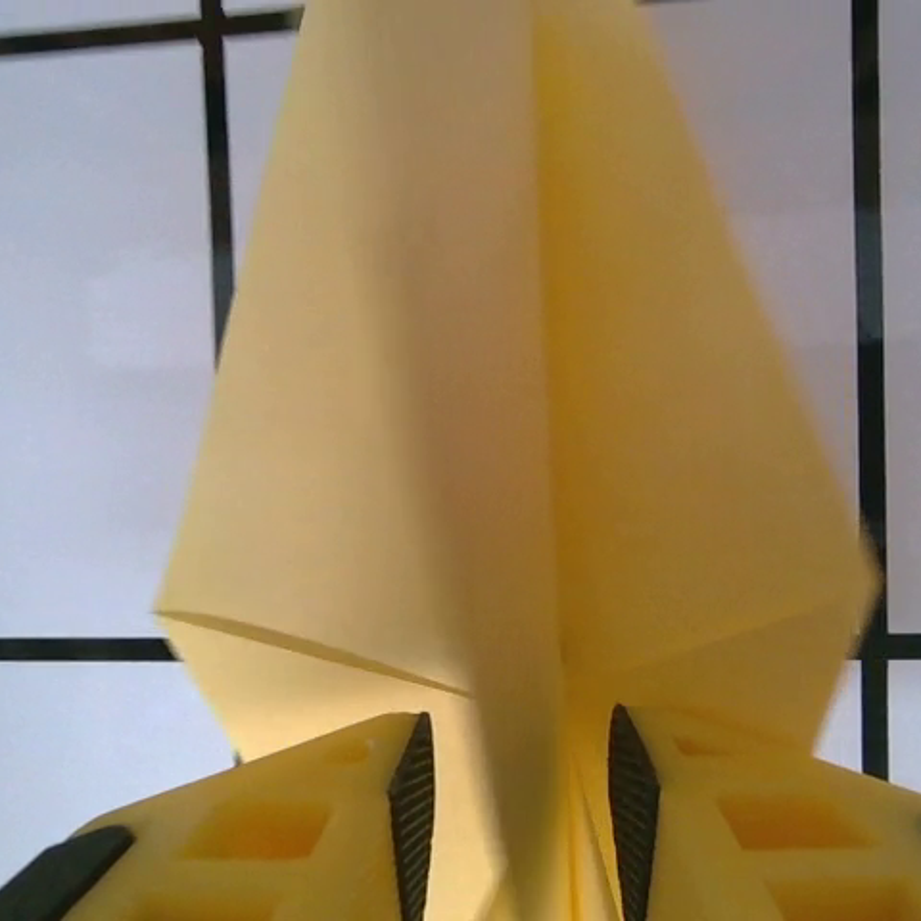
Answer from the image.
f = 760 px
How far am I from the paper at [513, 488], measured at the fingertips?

38 millimeters

